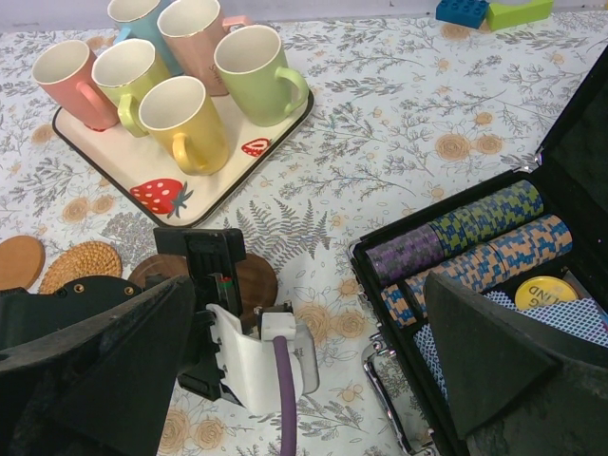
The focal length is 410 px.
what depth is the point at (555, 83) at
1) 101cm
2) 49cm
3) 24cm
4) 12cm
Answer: 2)
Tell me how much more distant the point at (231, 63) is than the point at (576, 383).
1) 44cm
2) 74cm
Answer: 1)
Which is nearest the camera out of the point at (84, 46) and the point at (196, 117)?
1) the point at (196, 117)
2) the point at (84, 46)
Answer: 1)
